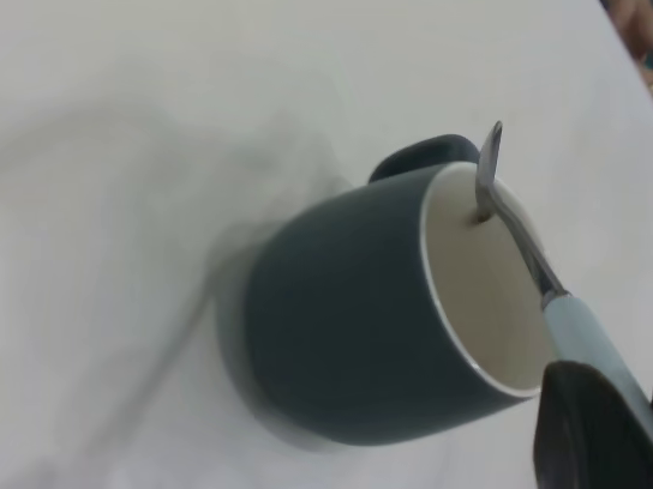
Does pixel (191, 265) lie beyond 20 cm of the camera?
Yes

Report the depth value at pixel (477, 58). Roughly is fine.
49 cm

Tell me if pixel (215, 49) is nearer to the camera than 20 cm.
No

